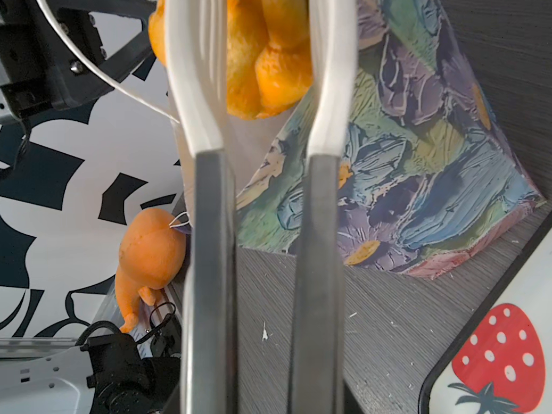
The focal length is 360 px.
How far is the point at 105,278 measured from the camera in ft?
2.496

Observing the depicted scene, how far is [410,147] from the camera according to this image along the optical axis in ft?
0.593

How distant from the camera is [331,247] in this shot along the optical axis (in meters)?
0.065

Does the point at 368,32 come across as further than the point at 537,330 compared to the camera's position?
No

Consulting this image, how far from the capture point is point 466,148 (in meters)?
0.199

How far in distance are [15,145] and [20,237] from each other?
0.166 meters

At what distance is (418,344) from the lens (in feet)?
1.108

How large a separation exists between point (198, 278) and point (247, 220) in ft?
0.325

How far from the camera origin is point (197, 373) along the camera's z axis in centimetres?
6.3

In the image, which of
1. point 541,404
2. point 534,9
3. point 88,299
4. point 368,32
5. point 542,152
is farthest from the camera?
point 88,299

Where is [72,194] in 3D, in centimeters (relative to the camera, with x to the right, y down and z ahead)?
(-37.0, -2.3, 63.7)

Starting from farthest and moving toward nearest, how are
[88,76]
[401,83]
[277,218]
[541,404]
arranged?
[541,404] → [88,76] → [277,218] → [401,83]

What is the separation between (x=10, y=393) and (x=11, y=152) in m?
0.348

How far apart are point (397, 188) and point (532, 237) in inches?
6.24

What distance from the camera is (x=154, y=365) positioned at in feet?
1.613

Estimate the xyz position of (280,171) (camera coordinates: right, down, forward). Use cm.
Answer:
(0.1, -1.5, 15.4)

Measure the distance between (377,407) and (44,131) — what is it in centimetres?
59.0

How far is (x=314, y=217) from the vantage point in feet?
0.214

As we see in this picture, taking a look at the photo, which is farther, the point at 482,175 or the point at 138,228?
the point at 138,228

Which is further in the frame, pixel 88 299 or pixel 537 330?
pixel 88 299

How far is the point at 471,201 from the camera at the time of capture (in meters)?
0.239

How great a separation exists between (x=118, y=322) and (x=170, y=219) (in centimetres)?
27.2

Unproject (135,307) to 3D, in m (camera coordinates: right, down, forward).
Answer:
(-0.253, 0.166, 0.646)
